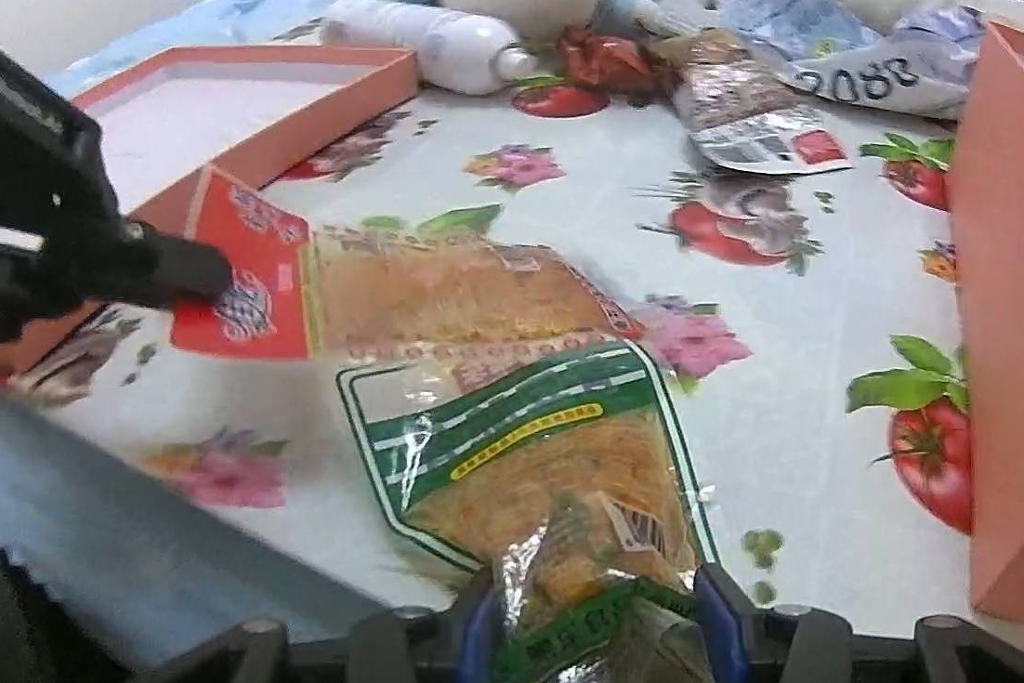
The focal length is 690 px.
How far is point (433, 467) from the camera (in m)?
0.17
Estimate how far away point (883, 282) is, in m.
0.31
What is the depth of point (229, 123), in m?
0.43
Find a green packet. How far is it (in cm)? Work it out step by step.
Pixel: (540, 461)
Opposite edges: (406, 540), (683, 436)
Apparent size = sqrt((683 - 406)**2 + (540 - 436)**2) = 296 px
Physical size ~ 7.7 cm
Distance = focal length * physical size / apparent size = 690 * 7.7 / 296 = 17.9 cm
